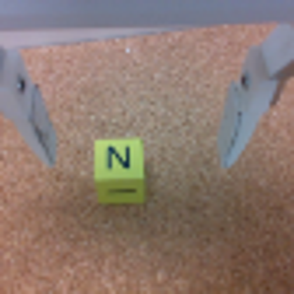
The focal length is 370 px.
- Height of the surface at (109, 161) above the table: 0.04 metres
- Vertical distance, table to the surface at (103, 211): 0.00 metres
